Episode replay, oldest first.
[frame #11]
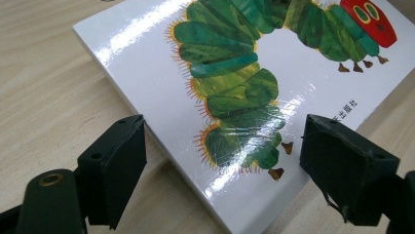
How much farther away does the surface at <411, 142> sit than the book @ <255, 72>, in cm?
3.8 centimetres
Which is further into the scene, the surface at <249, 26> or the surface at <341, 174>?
the surface at <249, 26>
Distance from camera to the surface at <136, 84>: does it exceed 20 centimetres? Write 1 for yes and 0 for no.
0
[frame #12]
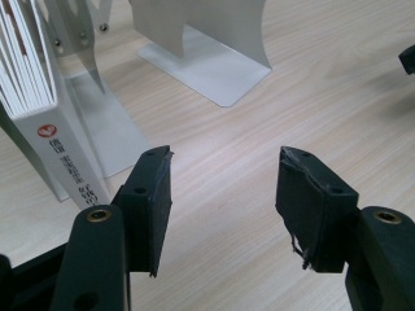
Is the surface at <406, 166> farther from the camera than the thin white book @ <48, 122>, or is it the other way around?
the surface at <406, 166>
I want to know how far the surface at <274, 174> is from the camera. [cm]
24.0 centimetres
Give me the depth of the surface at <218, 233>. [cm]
20.7 centimetres
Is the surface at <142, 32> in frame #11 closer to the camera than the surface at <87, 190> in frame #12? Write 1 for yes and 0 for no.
1
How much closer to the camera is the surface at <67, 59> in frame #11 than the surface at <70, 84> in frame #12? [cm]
14.4 centimetres
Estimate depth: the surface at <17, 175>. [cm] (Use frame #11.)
10.4 centimetres
